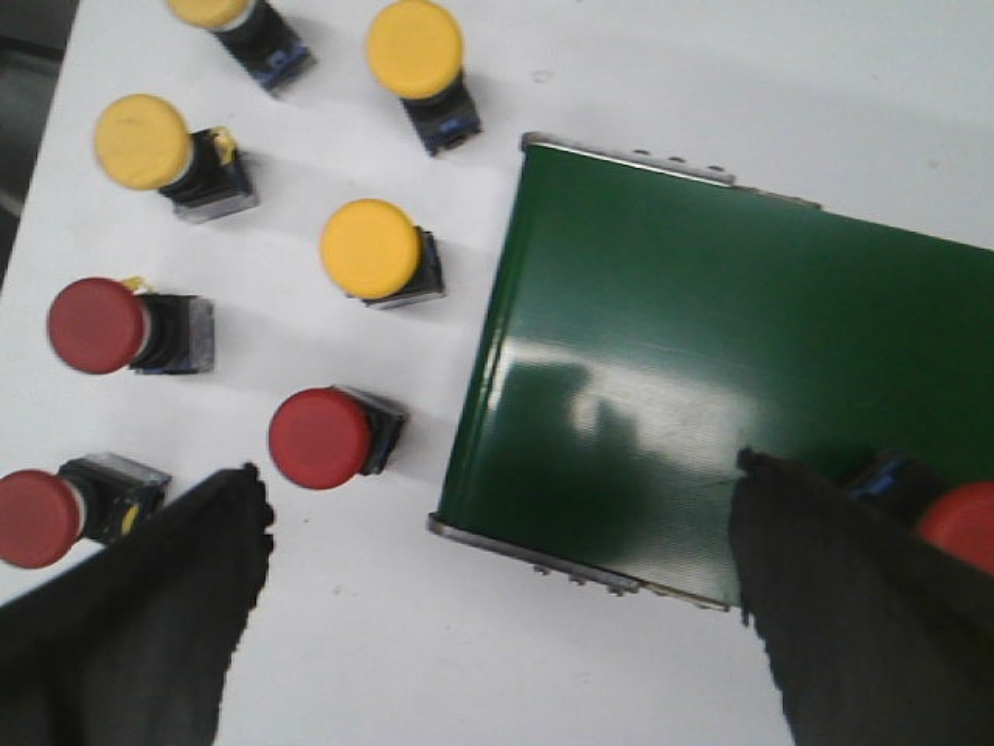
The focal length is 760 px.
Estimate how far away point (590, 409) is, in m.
0.28
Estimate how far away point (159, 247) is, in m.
0.37
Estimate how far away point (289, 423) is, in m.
0.29
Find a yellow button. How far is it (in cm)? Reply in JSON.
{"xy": [415, 39], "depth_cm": 29.0}
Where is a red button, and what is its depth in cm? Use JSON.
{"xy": [319, 428], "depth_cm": 28.5}
